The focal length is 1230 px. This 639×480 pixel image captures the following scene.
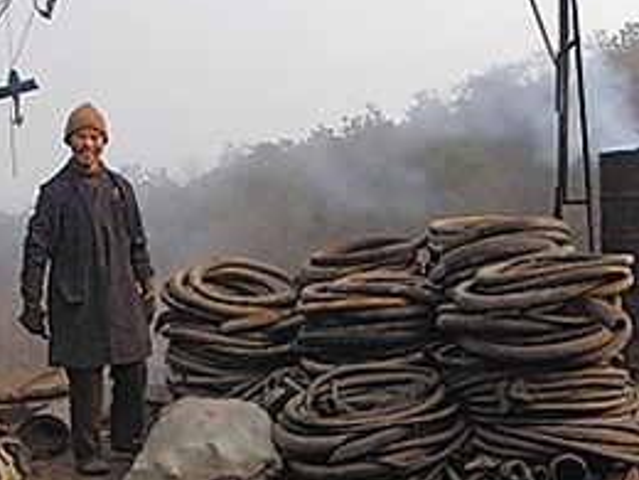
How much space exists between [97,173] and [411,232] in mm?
16372

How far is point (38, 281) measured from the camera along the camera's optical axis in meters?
6.33

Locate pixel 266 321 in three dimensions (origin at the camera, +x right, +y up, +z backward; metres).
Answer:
(-0.27, -0.42, -6.39)

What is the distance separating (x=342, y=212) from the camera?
23.8 meters

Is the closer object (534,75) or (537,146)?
(537,146)

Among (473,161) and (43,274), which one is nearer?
(43,274)

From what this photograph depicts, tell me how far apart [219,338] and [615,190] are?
3.54 m

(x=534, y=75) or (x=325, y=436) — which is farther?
(x=534, y=75)

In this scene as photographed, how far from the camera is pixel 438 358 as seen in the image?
550 cm

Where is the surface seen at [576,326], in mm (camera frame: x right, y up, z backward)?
(1101, -368, -5242)

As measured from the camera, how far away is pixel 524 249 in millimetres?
5591

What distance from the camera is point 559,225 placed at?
19.0 ft

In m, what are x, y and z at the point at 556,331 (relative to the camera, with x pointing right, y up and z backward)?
(1.01, -0.39, -5.20)

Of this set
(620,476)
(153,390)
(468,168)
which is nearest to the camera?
(620,476)

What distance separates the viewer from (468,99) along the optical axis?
29346mm

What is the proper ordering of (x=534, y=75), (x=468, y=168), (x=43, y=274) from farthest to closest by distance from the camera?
(x=534, y=75) > (x=468, y=168) > (x=43, y=274)

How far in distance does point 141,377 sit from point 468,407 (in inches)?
78.8

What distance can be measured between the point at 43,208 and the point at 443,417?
94.1 inches

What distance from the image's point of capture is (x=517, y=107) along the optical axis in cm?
2754

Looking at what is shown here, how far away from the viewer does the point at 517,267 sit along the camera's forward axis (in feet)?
17.7

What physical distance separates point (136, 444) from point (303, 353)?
1.20 m

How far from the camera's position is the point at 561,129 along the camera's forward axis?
799 cm

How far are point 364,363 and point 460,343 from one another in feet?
1.67
